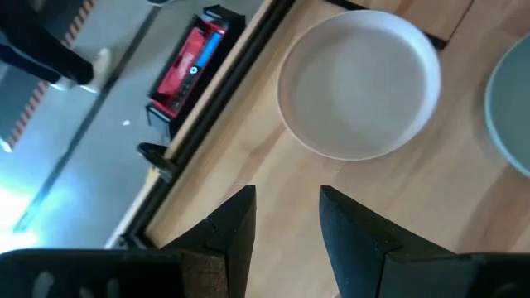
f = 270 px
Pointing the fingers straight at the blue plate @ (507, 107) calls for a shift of 9 inches right and 0 inches up.
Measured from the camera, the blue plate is 11 inches away.
